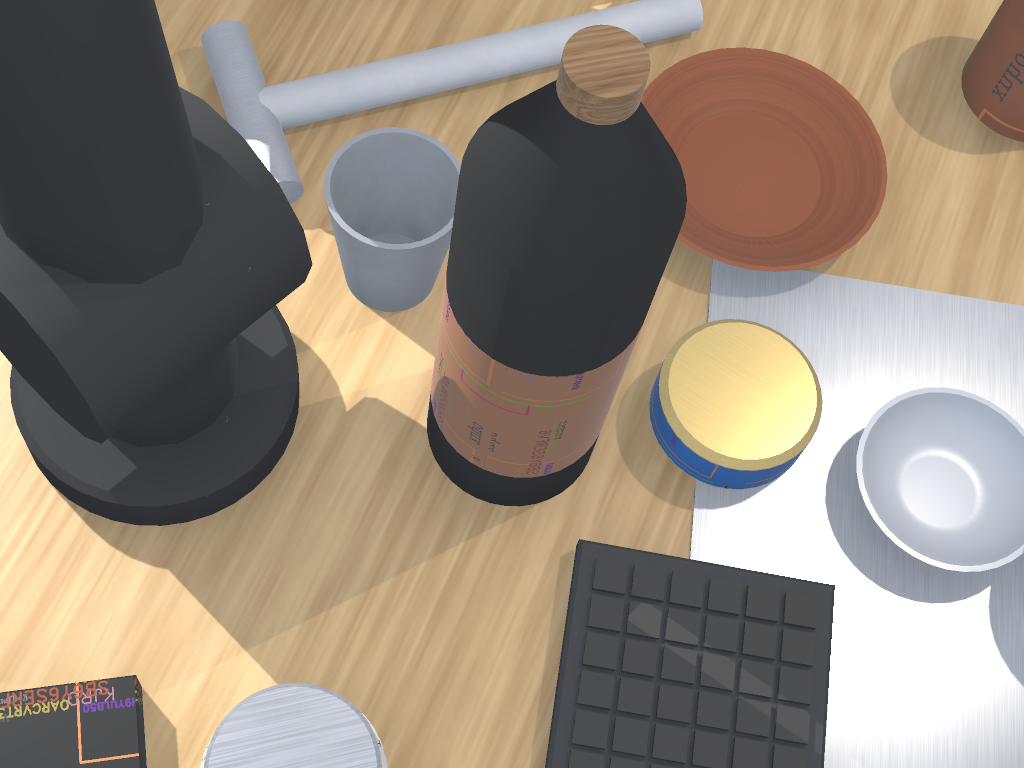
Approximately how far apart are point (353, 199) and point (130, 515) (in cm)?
19.7

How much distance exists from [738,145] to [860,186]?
0.07 meters

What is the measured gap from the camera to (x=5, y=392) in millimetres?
770

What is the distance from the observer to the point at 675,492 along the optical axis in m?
0.78

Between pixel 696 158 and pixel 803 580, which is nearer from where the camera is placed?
pixel 803 580

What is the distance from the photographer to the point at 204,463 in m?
0.73

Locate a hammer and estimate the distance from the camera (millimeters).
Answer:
(402, 73), 848 millimeters

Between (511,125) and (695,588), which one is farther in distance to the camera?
(695,588)

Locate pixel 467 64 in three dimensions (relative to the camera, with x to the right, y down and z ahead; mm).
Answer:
(-25, -180, 857)

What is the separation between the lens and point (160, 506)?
28.38 inches

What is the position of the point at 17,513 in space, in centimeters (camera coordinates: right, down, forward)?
(-24.2, 6.3, 74.4)

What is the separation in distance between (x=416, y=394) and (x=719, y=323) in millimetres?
162

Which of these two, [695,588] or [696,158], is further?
[696,158]

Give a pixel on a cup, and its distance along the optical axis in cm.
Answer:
(392, 208), 80.9 cm

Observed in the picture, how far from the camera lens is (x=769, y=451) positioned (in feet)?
2.49

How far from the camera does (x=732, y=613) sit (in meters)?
0.74

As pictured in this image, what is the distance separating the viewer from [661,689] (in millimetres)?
720

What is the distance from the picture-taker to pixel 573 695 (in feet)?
2.35

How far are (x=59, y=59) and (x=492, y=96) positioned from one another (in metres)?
0.41
